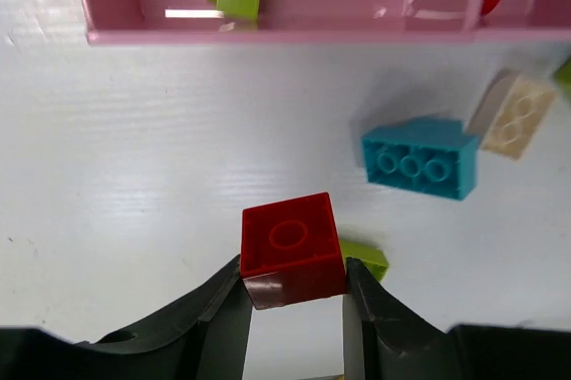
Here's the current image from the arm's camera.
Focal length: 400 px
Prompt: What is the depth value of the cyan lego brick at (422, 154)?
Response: about 0.221 m

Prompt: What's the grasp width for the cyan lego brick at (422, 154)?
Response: about 0.066 m

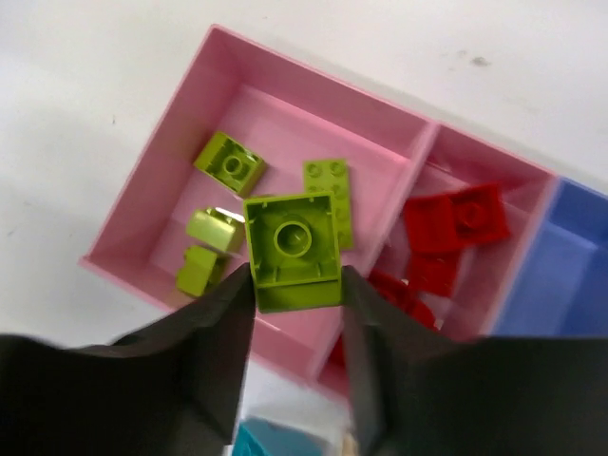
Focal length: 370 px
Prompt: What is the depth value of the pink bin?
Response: about 0.291 m

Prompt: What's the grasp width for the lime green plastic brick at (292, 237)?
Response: about 0.032 m

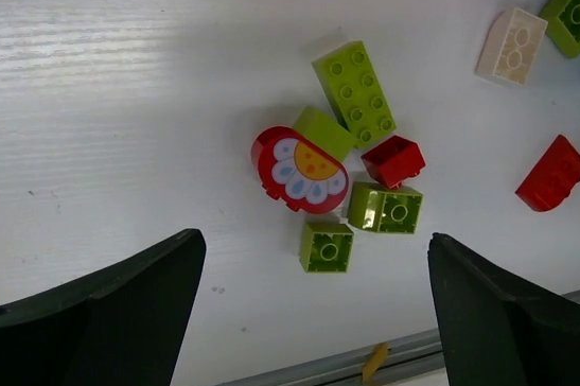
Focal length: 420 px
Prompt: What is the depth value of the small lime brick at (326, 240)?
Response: about 0.293 m

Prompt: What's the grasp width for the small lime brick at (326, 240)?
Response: about 0.035 m

